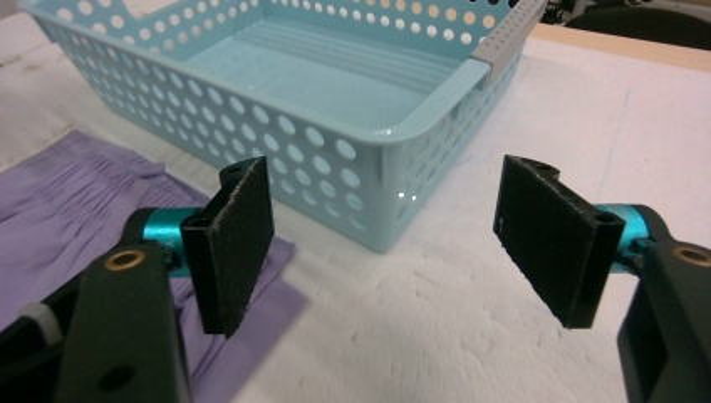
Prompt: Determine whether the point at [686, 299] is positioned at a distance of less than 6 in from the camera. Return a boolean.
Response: true

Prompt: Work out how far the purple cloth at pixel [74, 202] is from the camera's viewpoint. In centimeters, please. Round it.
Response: I'd say 19 cm.

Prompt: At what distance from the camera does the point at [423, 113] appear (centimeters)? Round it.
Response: Looks like 13 cm.

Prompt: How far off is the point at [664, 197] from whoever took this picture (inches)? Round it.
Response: Maybe 8 in.

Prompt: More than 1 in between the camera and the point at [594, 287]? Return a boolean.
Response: true

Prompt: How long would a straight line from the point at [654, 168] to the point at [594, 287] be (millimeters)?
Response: Looks like 193 mm.

